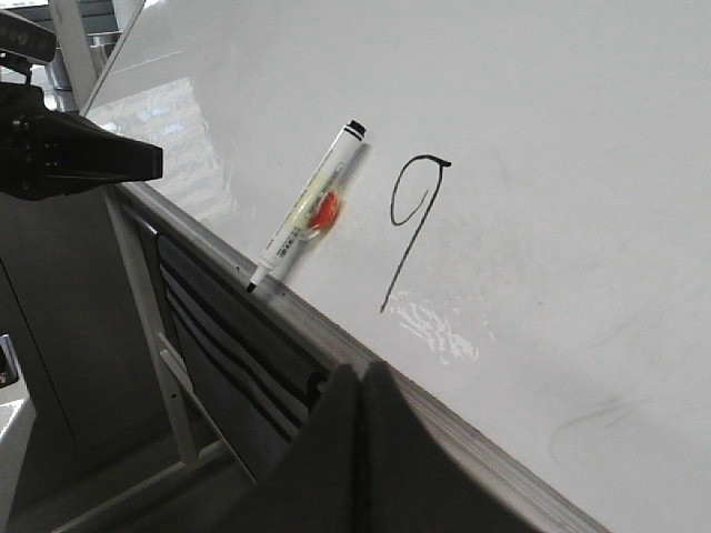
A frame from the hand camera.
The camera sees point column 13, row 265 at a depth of 103 centimeters.
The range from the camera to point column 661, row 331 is 23 centimeters.
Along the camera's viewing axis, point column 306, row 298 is 37 centimeters out.
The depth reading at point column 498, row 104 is 32 centimeters.
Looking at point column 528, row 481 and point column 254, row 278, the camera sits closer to point column 528, row 481.
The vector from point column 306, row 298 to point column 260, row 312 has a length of 5 centimeters.
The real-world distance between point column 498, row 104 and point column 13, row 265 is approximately 102 centimeters.
